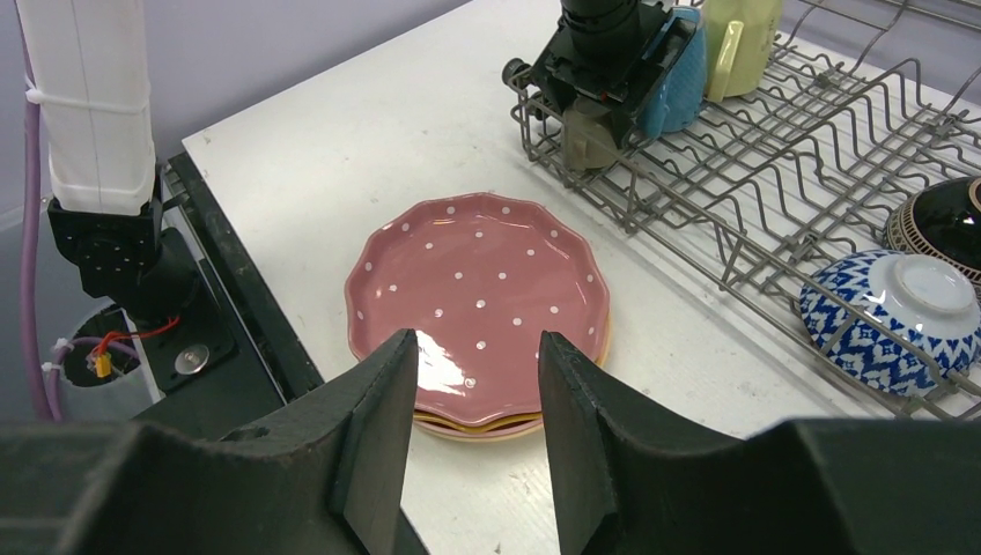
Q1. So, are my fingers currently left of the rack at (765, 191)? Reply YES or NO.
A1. YES.

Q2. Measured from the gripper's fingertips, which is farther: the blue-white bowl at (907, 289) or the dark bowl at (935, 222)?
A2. The dark bowl.

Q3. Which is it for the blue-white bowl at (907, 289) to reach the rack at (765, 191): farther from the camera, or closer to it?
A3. Farther.

